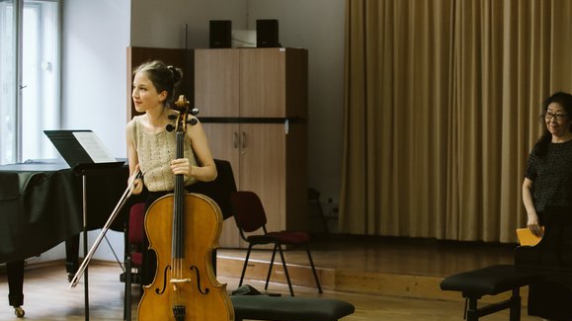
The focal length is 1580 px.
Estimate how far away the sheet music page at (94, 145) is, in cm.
906.7
